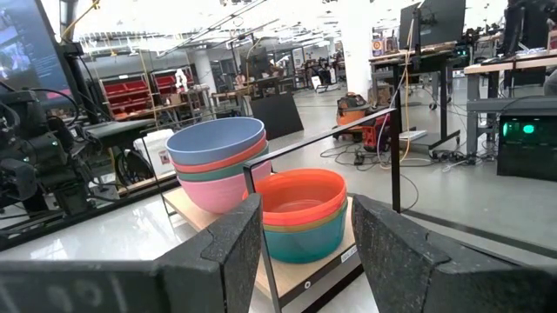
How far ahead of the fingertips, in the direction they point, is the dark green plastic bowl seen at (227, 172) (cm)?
~26.4 cm
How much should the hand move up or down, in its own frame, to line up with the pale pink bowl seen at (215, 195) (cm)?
Down 13.7 cm
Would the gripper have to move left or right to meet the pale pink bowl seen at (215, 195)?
Left
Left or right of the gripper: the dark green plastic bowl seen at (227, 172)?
Left
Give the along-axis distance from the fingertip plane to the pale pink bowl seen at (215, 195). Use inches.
~10.4 in
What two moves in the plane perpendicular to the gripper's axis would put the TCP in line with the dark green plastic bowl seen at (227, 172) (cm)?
Left 8.6 cm, down 10.1 cm
